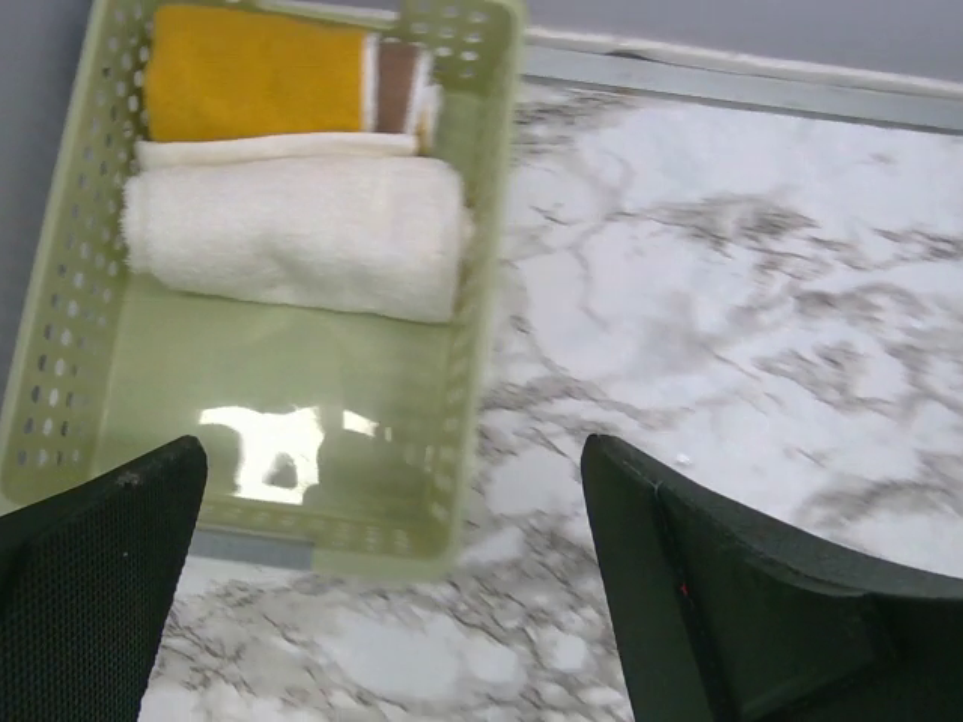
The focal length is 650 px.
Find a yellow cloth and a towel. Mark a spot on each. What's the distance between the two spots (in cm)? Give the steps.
Yellow cloth: pixel (252, 74), depth ≈ 32.6 cm
Towel: pixel (297, 232), depth ≈ 32.2 cm
Gap across the image ≈ 8.4 cm
Depth gap = 32.6 - 32.2 = 0.4 cm
Total distance = √(gap across the image² + depth gap²) = √(8.4² + 0.4²) = 8.4 cm
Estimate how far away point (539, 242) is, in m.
0.397
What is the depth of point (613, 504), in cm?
12.8
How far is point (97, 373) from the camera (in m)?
0.353
